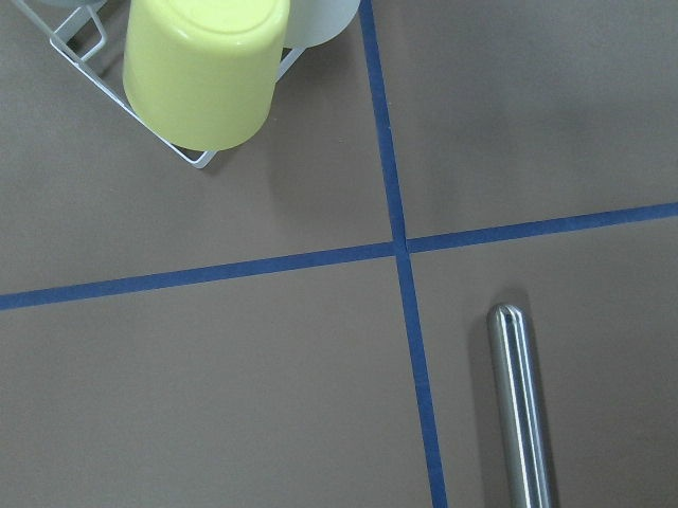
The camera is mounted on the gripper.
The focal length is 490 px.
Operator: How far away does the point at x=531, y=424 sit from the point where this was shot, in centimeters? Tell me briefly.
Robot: Relative to the camera, the point at x=531, y=424 sits at a depth of 31.6 centimeters.
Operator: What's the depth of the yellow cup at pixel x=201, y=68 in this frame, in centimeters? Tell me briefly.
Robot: From the viewpoint of this photo, the yellow cup at pixel x=201, y=68 is 19.6 centimeters away.
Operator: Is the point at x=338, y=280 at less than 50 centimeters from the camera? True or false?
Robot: true
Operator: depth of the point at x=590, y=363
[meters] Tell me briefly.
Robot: The point at x=590, y=363 sits 0.336 meters from the camera.
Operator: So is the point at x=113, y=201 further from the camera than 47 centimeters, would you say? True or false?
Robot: false
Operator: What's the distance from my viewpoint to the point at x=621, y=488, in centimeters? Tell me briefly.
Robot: From where the picture was taken, the point at x=621, y=488 is about 33.0 centimeters away.
